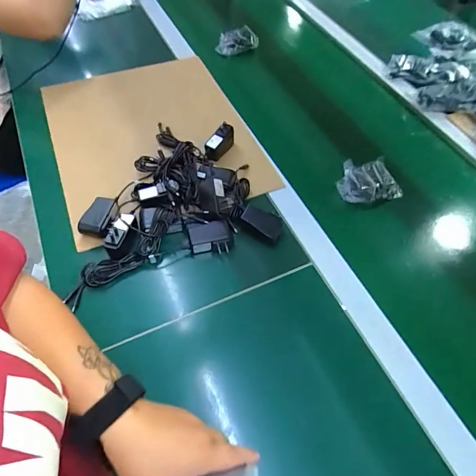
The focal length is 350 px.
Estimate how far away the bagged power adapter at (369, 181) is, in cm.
67.5
